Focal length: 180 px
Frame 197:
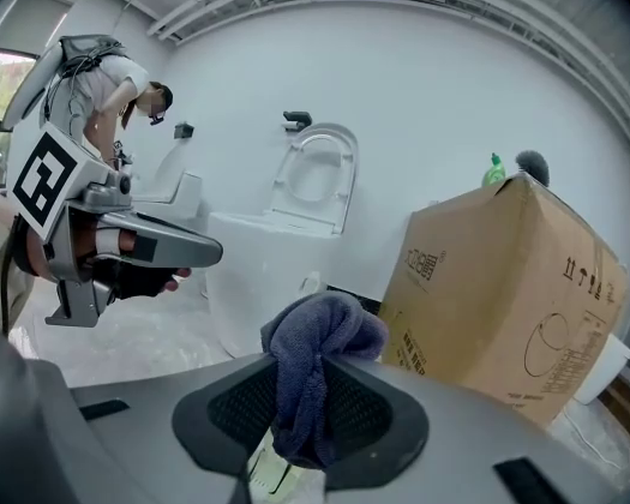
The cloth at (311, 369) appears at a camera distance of 4 in.
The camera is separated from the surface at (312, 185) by 33 in.
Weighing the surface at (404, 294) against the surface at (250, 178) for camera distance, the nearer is the surface at (404, 294).
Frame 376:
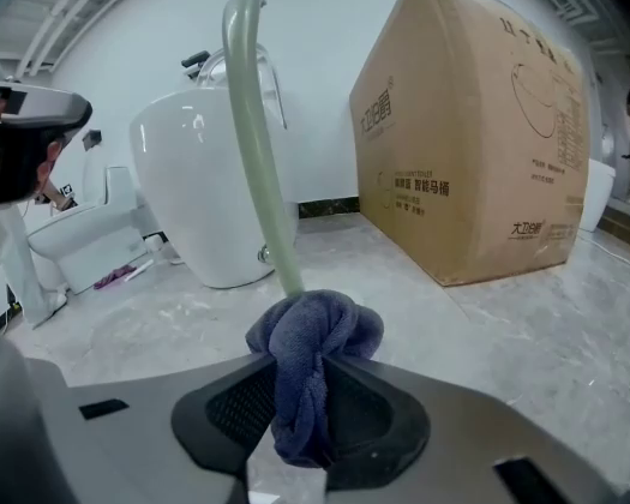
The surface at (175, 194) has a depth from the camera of 11 in.
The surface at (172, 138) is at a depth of 9 in.
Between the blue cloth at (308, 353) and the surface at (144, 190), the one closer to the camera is the blue cloth at (308, 353).
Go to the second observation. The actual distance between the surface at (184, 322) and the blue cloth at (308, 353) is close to 14 in.
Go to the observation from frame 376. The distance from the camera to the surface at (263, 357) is 4 in.
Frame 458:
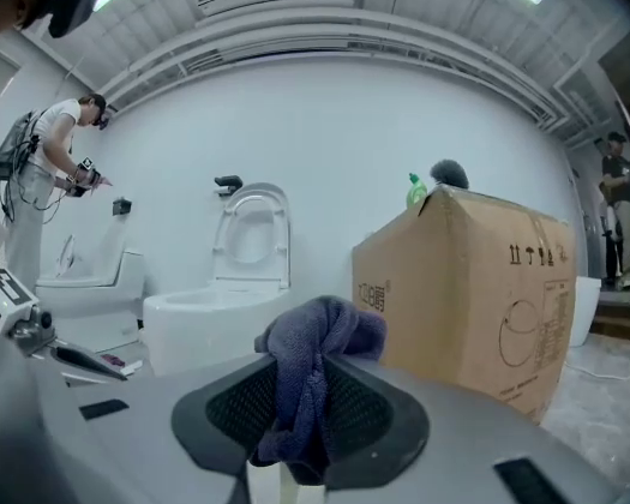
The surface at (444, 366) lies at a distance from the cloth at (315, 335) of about 12 in.
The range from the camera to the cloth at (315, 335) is 4 in.
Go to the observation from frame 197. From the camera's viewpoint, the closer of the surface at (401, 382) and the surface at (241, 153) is the surface at (401, 382).
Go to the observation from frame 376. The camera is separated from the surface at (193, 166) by 11 in.
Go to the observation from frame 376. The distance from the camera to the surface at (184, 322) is 12 in.
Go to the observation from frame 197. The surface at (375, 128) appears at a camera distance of 38 in.
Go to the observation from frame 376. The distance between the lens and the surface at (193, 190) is 11 in.
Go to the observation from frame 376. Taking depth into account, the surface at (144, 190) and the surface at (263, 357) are 17 in apart.
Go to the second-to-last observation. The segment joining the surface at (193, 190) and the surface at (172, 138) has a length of 4 in.
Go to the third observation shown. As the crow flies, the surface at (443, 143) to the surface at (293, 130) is 46 in.
